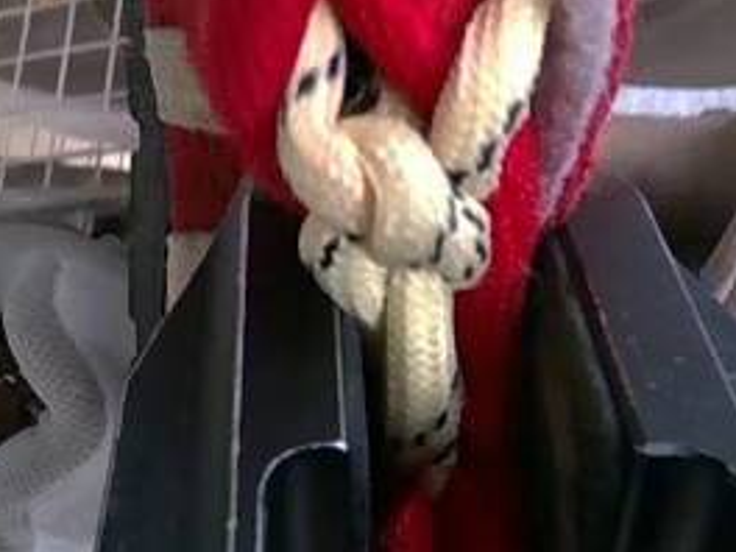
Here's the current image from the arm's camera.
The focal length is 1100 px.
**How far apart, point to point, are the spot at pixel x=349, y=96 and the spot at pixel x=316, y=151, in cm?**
approx. 0.4 cm

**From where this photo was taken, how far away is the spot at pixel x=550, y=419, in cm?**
approx. 7.0 cm

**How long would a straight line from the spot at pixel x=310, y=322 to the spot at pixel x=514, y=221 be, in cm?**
approx. 1.4 cm

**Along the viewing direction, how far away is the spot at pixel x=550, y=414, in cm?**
approx. 7.0 cm

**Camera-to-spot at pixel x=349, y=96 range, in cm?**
approx. 6.3 cm

